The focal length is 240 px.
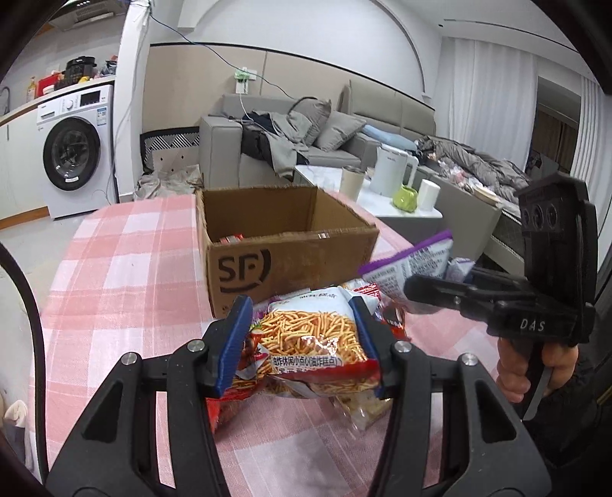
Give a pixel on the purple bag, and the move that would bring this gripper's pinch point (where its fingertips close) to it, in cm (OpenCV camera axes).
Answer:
[413, 264], offset (9.0, -1.6, 4.0)

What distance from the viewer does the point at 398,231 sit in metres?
1.051

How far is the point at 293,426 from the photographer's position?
187 millimetres

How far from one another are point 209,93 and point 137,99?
0.721m

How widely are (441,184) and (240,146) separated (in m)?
1.382

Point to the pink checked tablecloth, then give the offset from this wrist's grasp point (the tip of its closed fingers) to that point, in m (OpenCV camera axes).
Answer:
[122, 268], offset (-0.313, 0.015, 0.197)

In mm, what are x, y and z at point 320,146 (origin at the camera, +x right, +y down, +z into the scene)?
(183, -844, 1993)

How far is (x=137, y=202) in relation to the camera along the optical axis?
53.2 centimetres

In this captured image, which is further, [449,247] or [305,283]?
[305,283]

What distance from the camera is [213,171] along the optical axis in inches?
61.72

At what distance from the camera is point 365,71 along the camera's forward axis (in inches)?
91.58

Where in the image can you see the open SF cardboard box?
[283,264]

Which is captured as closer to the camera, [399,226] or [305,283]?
[305,283]

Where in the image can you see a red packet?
(226, 405)

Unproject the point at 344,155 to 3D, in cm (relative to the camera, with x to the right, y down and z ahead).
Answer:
(40.3, -77.0, 201.6)

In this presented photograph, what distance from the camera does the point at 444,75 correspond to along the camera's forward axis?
264.1 centimetres

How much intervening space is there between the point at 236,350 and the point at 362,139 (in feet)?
7.392

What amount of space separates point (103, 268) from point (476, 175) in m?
2.942

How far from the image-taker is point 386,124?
2.643 metres

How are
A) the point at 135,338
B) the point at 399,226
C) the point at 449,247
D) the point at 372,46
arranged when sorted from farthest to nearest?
the point at 372,46 → the point at 399,226 → the point at 135,338 → the point at 449,247

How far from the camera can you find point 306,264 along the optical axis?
293mm
